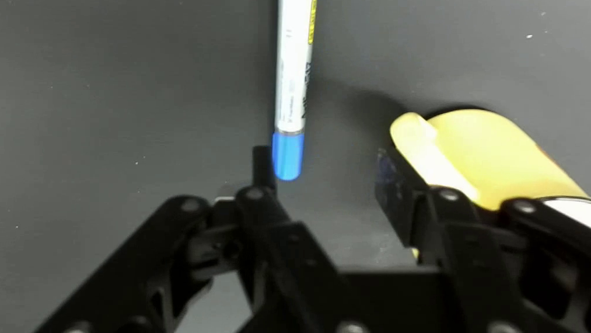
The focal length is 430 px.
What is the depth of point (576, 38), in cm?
24.2
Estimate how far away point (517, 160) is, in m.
0.209
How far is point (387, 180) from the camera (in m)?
0.157
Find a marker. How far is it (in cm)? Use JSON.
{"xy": [292, 59], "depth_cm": 23.4}
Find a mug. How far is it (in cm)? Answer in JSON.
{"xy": [493, 152], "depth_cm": 21.8}
